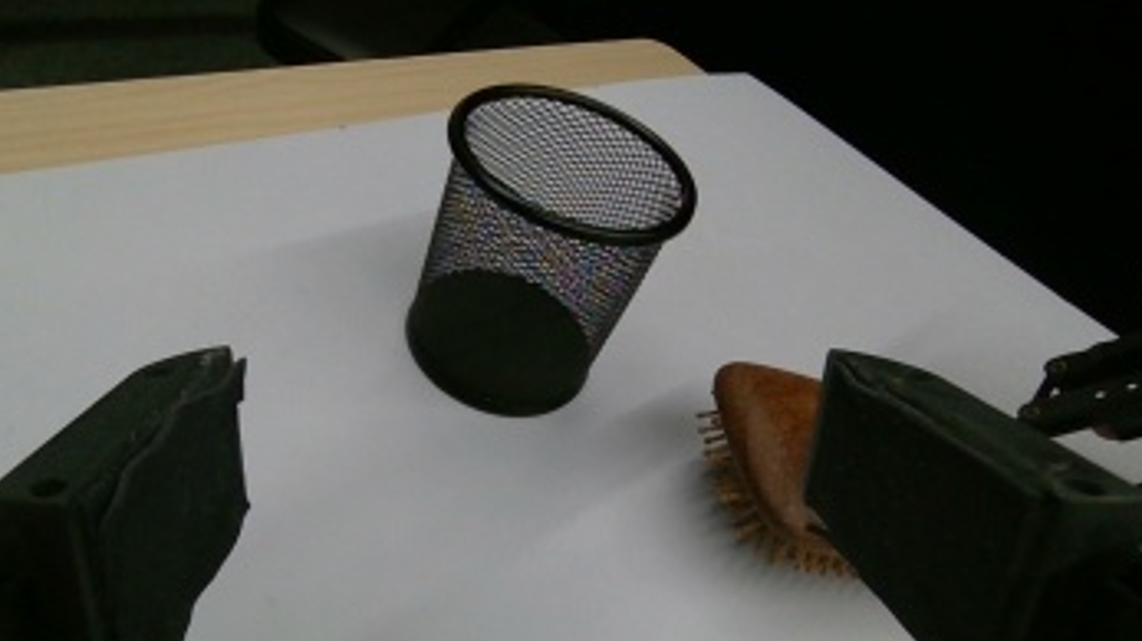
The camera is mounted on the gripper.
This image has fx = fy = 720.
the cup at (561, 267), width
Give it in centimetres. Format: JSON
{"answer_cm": 7.7}
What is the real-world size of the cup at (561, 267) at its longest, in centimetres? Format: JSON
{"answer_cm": 12.8}
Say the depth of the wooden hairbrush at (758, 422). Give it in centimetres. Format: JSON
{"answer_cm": 27.2}
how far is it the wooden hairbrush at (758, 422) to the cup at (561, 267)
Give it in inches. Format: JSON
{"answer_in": 4.0}
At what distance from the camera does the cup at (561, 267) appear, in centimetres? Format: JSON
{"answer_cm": 23.5}
